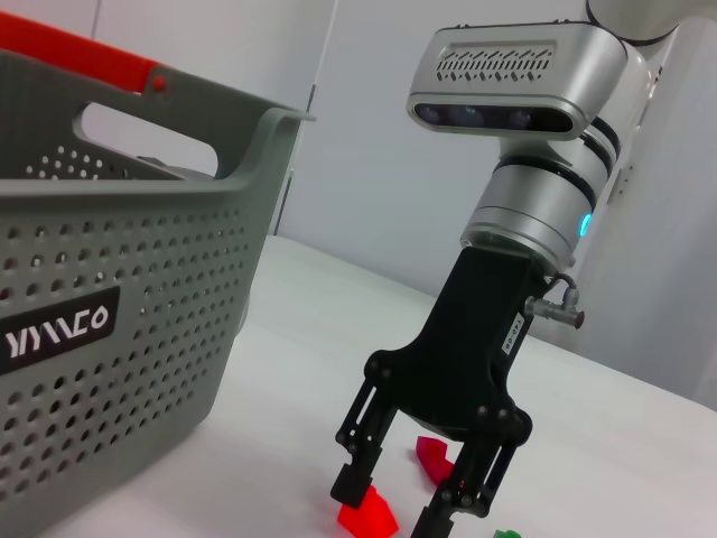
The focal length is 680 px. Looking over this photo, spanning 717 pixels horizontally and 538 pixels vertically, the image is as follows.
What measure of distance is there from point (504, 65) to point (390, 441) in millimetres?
269

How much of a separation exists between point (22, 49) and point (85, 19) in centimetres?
9.2

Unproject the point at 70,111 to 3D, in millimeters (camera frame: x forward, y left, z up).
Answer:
(457, 186, 108)

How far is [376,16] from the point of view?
85.8cm

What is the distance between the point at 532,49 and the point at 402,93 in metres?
0.588

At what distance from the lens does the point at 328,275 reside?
32.61 inches

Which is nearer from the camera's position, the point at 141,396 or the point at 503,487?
the point at 141,396

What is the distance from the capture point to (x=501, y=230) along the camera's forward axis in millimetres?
321

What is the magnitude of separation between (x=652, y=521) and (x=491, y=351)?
0.251 m

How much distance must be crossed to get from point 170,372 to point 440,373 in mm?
129

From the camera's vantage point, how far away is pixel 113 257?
257 millimetres

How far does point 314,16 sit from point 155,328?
0.635m

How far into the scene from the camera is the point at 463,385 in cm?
30.8

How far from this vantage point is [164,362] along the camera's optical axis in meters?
0.320

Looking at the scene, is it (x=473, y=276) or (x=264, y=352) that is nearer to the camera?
(x=473, y=276)

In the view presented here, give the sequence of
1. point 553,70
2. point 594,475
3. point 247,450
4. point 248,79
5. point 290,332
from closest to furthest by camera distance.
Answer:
point 553,70
point 247,450
point 594,475
point 290,332
point 248,79

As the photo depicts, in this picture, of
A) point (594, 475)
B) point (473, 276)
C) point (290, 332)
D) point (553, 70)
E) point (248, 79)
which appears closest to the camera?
point (553, 70)

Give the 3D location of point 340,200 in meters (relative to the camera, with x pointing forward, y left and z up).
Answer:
(0.912, 0.015, 0.099)

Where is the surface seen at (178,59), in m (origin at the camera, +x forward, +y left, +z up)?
(0.645, 0.162, 0.201)

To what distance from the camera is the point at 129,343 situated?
0.946 feet

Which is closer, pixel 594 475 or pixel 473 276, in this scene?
pixel 473 276

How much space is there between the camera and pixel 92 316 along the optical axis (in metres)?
0.259

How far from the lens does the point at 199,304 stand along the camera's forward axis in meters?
0.333
